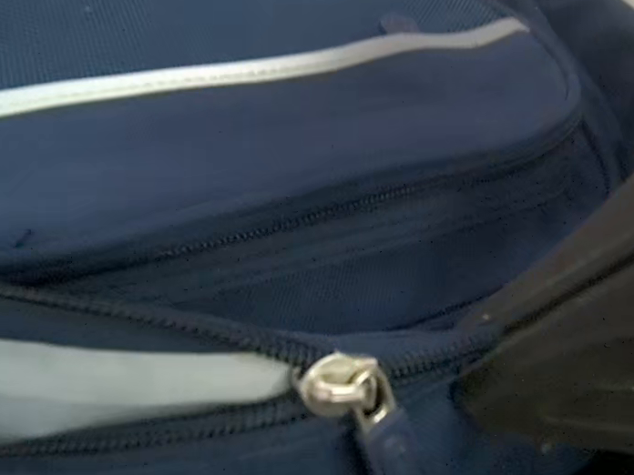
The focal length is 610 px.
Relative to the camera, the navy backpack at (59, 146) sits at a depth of 15cm.
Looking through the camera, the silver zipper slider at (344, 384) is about 11cm away.
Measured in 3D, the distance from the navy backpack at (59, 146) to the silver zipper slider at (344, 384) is 9cm.
